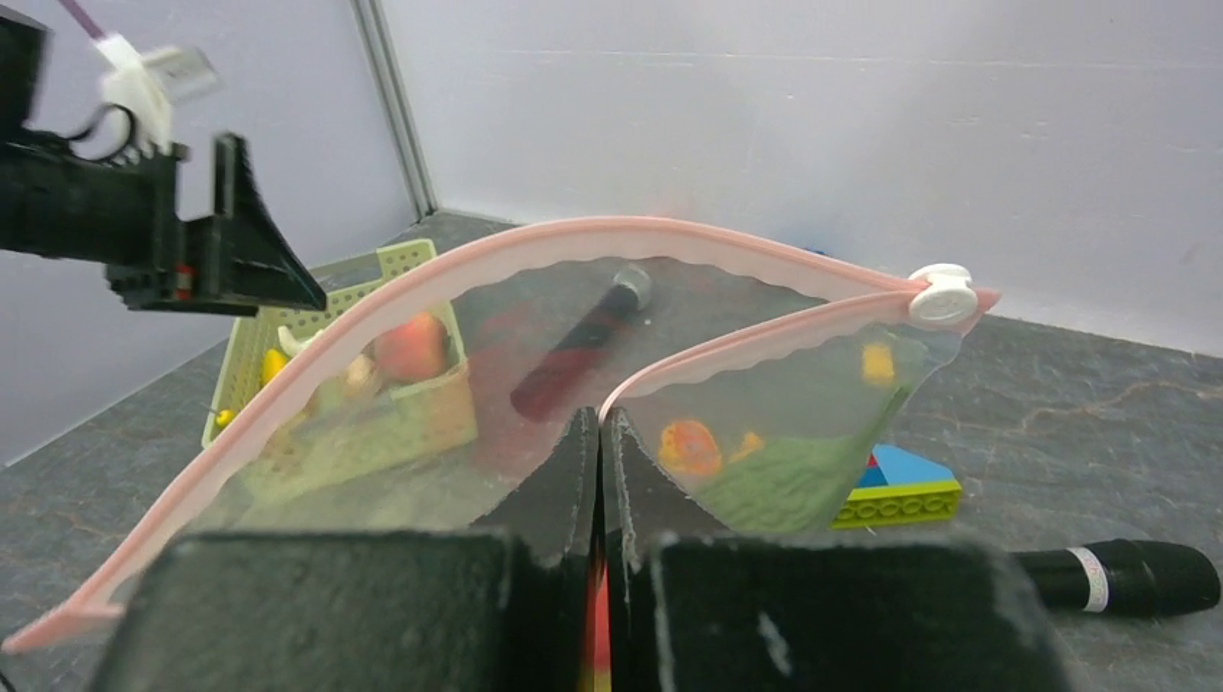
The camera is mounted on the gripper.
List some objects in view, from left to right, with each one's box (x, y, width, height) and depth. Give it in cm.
blue toy block: [874, 444, 81, 42]; 45.3 cm
black microphone: [1012, 539, 208, 78]; 36.2 cm

